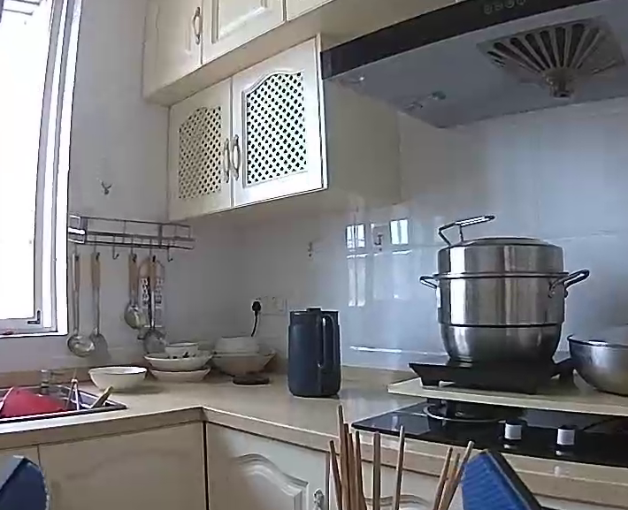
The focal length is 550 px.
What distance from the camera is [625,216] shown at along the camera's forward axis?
1.161 m

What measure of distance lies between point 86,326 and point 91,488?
71.6 cm

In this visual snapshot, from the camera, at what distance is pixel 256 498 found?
114.7 centimetres

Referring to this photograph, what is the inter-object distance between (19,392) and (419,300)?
1137 mm

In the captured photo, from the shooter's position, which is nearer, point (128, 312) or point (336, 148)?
point (336, 148)

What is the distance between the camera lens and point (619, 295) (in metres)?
1.165

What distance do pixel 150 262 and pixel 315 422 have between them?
978 millimetres

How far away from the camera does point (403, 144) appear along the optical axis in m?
1.625

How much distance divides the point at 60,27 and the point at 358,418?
5.445ft

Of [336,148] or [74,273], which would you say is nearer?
[336,148]

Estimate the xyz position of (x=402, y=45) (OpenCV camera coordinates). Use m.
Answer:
(0.182, -0.417, 1.022)

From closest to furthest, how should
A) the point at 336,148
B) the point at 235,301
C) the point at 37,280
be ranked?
the point at 336,148 < the point at 37,280 < the point at 235,301

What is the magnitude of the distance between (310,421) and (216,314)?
37.73 inches

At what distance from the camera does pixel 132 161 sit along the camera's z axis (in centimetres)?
181.8

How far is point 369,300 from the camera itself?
1.710 m

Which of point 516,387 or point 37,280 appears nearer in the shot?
point 516,387

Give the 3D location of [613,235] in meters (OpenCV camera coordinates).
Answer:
(0.729, -0.061, 1.183)

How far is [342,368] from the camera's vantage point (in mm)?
1735

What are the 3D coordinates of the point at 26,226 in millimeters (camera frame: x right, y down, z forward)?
(-934, -109, 1613)

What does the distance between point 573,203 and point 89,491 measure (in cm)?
132.7

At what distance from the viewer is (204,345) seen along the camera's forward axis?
191.5 centimetres

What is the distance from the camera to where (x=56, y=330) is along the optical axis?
5.299ft

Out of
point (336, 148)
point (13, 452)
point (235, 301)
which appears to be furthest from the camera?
point (235, 301)
